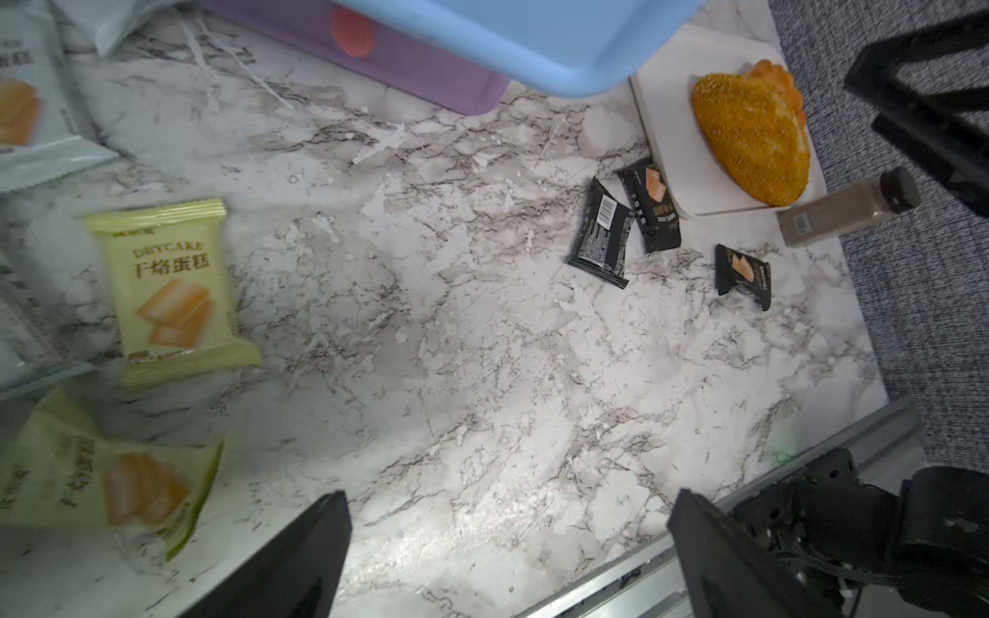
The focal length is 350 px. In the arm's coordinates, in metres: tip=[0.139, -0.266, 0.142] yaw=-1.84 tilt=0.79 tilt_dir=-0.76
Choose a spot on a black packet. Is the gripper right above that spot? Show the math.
Black packet: pixel (743, 271)
Going straight down, the gripper lands at: (414, 445)
Offset right in the image ≈ 0.313 m
Offset up in the image ≈ 0.138 m
Image right, in the arm's axes = (cos(yaw), sin(yaw)) = (cos(-1.84), sin(-1.84)) = (-0.266, -0.964)
Image up, in the arm's axes = (-sin(yaw), cos(yaw)) = (0.964, -0.266)
Move = offset right · image right + offset up · image up = 0.313 · (-0.266, -0.964) + 0.138 · (0.964, -0.266) = (0.050, -0.338) m
New position = tip + move = (0.139, -0.266) + (0.050, -0.338) = (0.189, -0.604) m
Length of the move = √(0.050² + (-0.338)²) = 0.342 m
Lined up (within 0.02 m)? 0.342 ≥ 0.02, so no
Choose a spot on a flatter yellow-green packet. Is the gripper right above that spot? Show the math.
Flatter yellow-green packet: pixel (163, 250)
Going straight down, the gripper lands at: (414, 445)
Offset right in the image ≈ -0.128 m
Offset up in the image ≈ 0.095 m
Image right, in the arm's axes = (cos(yaw), sin(yaw)) = (cos(-1.84), sin(-1.84)) = (-0.266, -0.964)
Image up, in the arm's axes = (-sin(yaw), cos(yaw)) = (0.964, -0.266)
Move = offset right · image right + offset up · image up = -0.128 · (-0.266, -0.964) + 0.095 · (0.964, -0.266) = (0.126, 0.098) m
New position = tip + move = (0.139, -0.266) + (0.126, 0.098) = (0.265, -0.168) m
Length of the move = √(0.126² + 0.098²) = 0.160 m
Lined up (within 0.02 m)? 0.160 ≥ 0.02, so no
